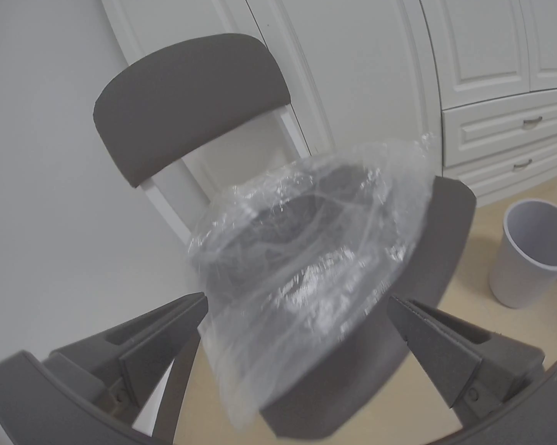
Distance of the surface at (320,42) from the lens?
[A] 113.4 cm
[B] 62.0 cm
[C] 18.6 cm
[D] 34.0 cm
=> D
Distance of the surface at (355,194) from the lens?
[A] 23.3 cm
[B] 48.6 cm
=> A
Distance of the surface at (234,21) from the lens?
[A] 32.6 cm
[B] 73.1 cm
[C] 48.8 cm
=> A
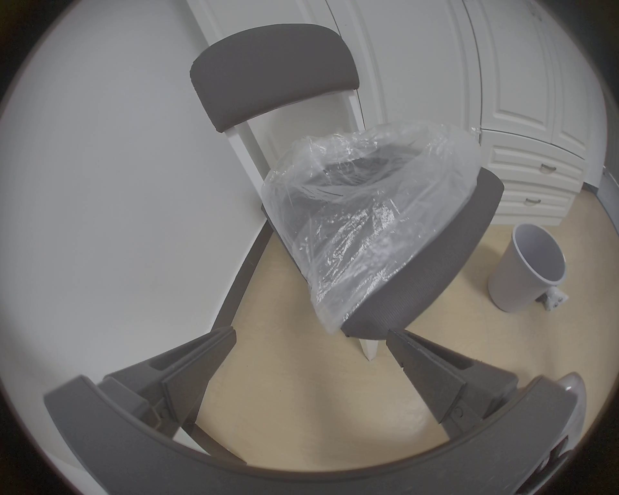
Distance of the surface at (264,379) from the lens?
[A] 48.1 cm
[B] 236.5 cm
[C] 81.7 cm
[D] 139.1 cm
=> A
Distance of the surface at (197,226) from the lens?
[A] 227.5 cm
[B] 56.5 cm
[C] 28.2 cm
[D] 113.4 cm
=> B
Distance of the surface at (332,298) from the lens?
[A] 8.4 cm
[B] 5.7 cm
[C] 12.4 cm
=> C
